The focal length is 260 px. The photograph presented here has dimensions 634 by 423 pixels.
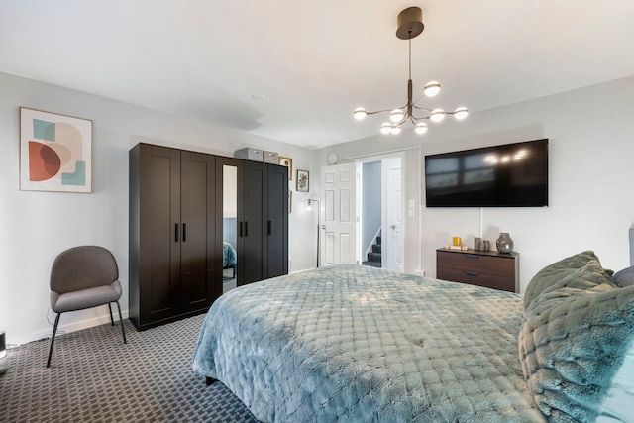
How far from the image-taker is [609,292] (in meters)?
0.78

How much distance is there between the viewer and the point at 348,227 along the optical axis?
4980 mm

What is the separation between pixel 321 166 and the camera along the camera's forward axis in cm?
548

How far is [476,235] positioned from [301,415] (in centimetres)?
329

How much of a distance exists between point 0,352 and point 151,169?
2025 mm

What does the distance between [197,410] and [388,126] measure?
2.52m

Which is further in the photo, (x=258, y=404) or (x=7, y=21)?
(x=7, y=21)

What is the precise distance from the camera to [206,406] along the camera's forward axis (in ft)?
5.77

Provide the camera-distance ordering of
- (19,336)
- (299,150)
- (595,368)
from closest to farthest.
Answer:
1. (595,368)
2. (19,336)
3. (299,150)

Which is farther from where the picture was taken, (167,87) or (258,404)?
(167,87)

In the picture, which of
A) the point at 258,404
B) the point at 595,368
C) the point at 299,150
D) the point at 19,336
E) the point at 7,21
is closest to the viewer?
the point at 595,368

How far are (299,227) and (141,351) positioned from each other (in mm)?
3296

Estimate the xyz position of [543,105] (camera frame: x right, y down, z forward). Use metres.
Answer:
(2.62, -1.22, 3.05)

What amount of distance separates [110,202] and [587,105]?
5.39 metres

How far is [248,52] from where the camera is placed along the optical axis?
7.20 feet

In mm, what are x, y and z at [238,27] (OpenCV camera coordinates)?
(-565, -1323, 1896)

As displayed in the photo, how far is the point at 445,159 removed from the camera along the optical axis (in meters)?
3.73

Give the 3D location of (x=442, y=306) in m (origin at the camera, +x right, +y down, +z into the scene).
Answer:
(0.78, 0.59, 1.64)

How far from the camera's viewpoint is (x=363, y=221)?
6.29 m

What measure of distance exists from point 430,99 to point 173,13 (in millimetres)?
2628

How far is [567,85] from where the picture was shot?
2785 millimetres

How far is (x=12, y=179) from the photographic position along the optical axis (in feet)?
8.32

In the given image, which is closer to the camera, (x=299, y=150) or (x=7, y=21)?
(x=7, y=21)
